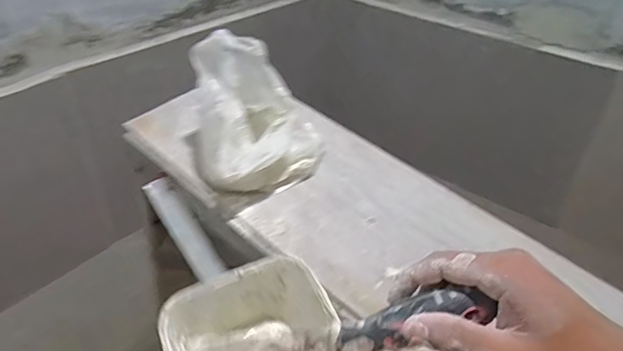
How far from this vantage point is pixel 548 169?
1201 mm

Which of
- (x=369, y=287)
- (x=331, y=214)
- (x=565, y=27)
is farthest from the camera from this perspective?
(x=565, y=27)

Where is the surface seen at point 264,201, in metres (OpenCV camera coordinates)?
(-0.053, 0.029, 0.537)

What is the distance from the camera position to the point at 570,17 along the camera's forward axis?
3.443 ft

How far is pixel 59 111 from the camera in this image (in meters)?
1.033

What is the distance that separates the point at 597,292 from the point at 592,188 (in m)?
0.774

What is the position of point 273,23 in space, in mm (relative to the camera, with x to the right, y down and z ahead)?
(-129, -522, 1651)

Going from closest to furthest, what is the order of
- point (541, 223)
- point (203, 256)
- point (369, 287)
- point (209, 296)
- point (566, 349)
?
1. point (566, 349)
2. point (209, 296)
3. point (369, 287)
4. point (203, 256)
5. point (541, 223)

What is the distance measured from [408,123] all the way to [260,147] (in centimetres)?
109.6

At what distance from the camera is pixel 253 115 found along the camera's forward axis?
61.2cm

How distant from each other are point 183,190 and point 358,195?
20.6cm

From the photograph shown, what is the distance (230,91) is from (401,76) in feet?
3.366

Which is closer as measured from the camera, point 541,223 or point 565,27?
point 565,27

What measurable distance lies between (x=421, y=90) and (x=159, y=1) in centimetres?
78.1

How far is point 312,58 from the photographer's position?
166.0cm

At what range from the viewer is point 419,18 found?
51.53 inches

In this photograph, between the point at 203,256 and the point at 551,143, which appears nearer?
the point at 203,256

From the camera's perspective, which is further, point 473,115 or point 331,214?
point 473,115

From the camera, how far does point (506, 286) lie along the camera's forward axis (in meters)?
0.282

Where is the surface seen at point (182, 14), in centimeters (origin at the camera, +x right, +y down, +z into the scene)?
(-29.1, -36.3, 108.7)

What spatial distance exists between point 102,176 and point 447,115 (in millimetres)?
954

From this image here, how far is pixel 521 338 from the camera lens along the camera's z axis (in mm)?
275

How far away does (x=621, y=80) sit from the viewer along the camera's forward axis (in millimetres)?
1098
